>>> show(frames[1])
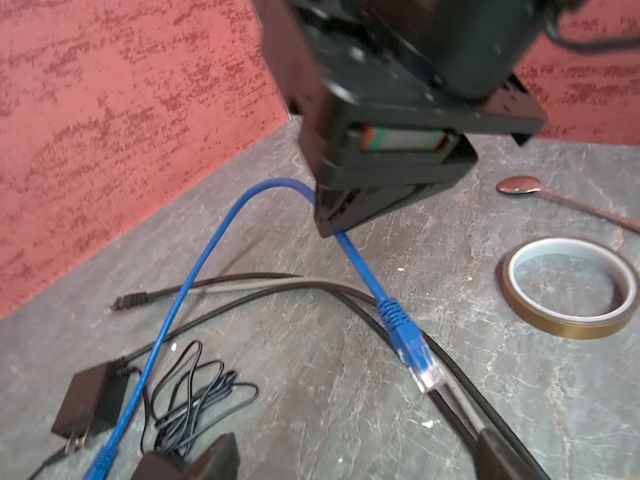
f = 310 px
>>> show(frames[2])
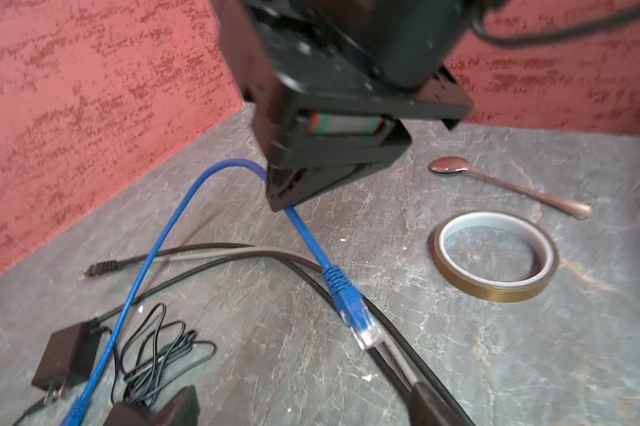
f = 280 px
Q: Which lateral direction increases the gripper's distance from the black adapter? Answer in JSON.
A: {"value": "right"}
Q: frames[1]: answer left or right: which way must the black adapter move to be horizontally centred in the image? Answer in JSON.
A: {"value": "right"}
